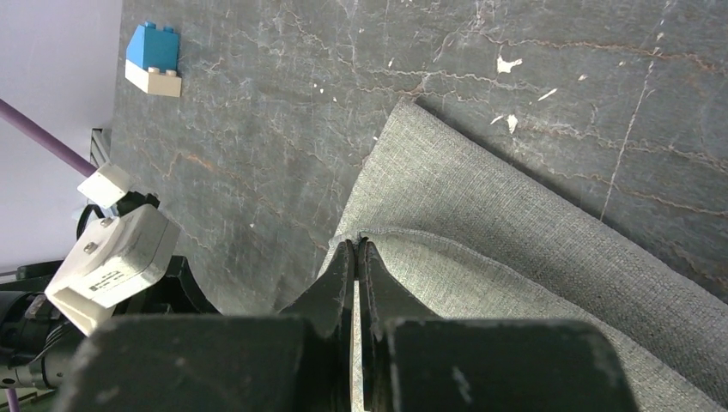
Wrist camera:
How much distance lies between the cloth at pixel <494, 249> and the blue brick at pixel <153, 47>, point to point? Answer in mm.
368 mm

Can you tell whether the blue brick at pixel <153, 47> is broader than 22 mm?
yep

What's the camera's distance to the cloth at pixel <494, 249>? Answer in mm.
156 mm

